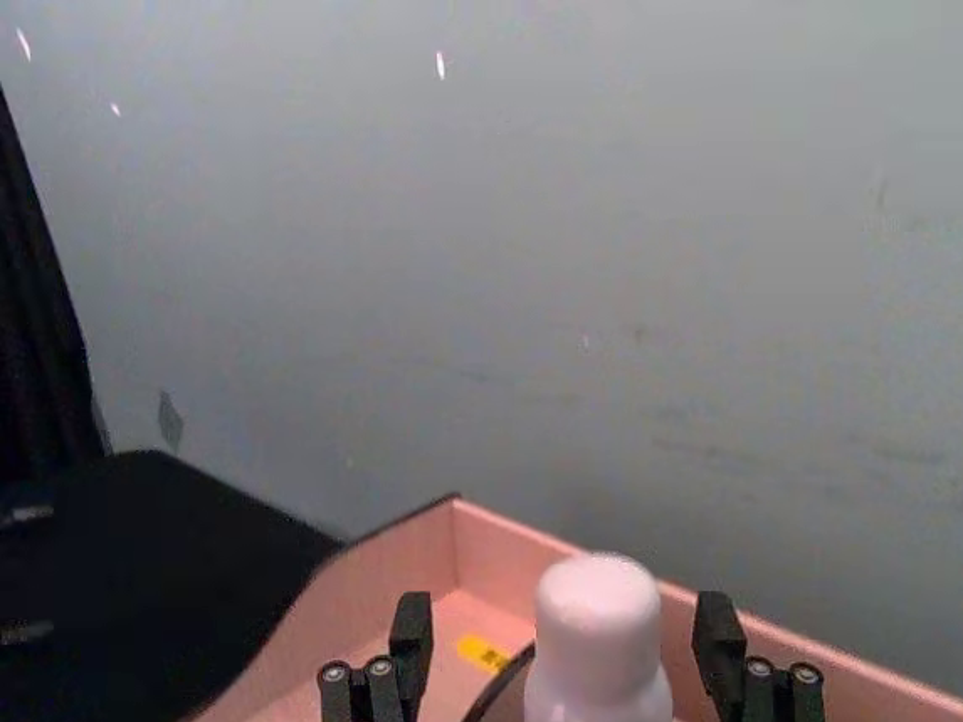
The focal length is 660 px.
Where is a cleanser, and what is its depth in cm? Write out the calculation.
Position in the image: (592, 653)
Edge pixels: (537, 647), (661, 655)
Apparent span = √((661 − 537)² + (655 − 647)²) = 124 px
True span ≈ 3.5 cm
Distance from the camera = focal length × true span / apparent span = 660 × 3.5 / 124 = 18.6 cm
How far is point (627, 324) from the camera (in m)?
0.349
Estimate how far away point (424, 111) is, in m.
0.391
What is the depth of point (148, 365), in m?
0.760
